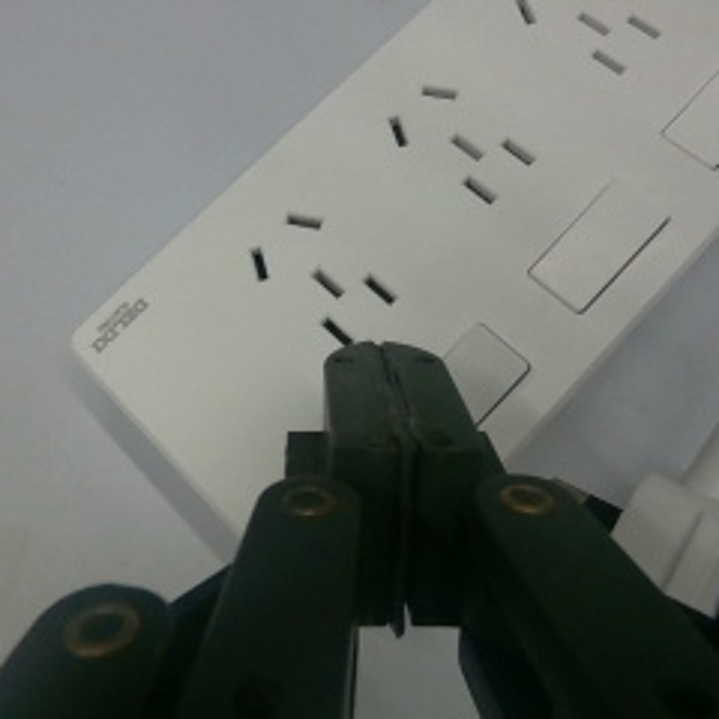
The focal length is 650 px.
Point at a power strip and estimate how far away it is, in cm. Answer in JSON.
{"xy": [477, 211], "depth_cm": 13.8}
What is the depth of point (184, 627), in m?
0.064
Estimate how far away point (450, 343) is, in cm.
13.0
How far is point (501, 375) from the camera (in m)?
0.126
